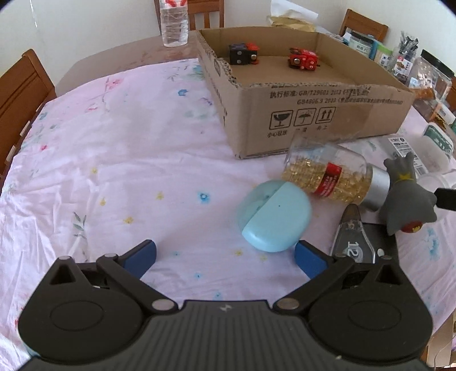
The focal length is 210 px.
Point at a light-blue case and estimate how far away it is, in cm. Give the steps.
Pixel: (275, 216)
Edge pixels: (250, 191), (298, 240)
Size in pixels = √((298 - 250)² + (240 - 191)²) = 69 px
Physical size ≈ 4.9 cm
Distance from the camera = focal length × physical size / size in pixels = 210 × 4.9 / 69 = 14.9 cm
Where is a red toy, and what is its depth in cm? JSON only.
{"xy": [303, 58], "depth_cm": 27.6}
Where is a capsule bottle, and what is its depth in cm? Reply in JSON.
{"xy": [333, 177], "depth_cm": 14.3}
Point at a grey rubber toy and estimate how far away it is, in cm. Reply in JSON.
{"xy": [407, 196], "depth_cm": 12.4}
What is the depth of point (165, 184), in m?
0.179
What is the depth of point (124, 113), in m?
0.240
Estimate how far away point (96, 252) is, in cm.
14.0
